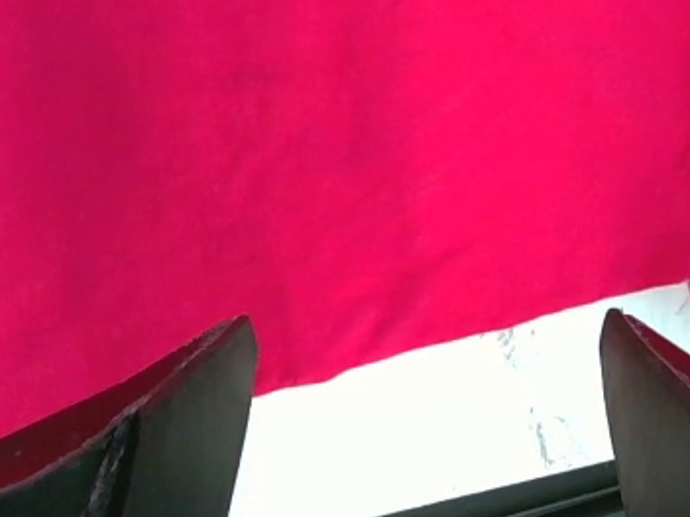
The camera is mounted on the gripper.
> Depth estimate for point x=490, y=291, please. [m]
0.343 m
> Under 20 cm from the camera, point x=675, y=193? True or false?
false
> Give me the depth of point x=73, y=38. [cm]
26.4 cm
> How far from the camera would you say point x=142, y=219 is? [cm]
28.3 cm
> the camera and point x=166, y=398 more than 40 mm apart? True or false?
true
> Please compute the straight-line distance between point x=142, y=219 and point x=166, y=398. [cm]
18.7 cm
